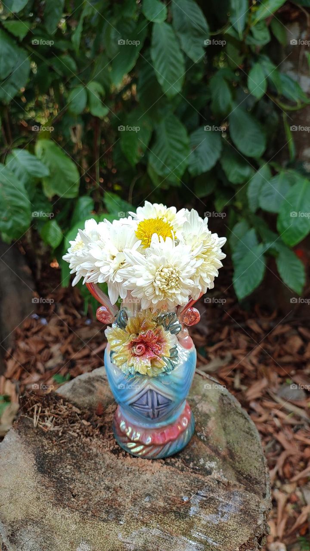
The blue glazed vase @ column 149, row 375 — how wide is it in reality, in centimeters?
roughly 8.1 centimeters
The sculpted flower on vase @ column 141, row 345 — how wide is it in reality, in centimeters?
roughly 5.9 centimeters
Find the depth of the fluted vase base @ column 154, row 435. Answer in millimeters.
roughly 554 millimeters
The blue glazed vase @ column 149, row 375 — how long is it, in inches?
roughly 6.0 inches
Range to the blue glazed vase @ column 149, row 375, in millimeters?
roughly 511 millimeters
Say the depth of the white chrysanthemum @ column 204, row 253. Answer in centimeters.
roughly 49.1 centimeters
